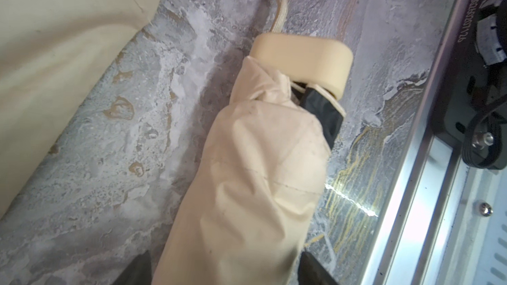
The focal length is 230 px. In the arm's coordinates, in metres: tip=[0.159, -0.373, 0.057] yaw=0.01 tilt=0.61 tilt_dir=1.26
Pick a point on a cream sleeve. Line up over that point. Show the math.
Cream sleeve: pixel (218, 234)
Going straight down, the gripper lands at: (225, 263)
Error right in the picture ≈ -0.002 m
Error up in the picture ≈ 0.011 m
Picture right, in the arm's axes = (cos(yaw), sin(yaw)) = (cos(0.01), sin(0.01)) = (1.000, 0.010)
Picture up, in the arm's axes = (-sin(yaw), cos(yaw)) = (-0.010, 1.000)
Move = error right * picture right + error up * picture up = -0.002 * (1.000, 0.010) + 0.011 * (-0.010, 1.000) = (-0.002, 0.011) m
New position = tip + move = (0.159, -0.373) + (-0.002, 0.011) = (0.157, -0.362) m
Distance to move = sqrt((-0.002)^2 + 0.011^2) = 0.011 m
Lined up to begin with (within 0.02 m)? 0.011 < 0.02, so yes
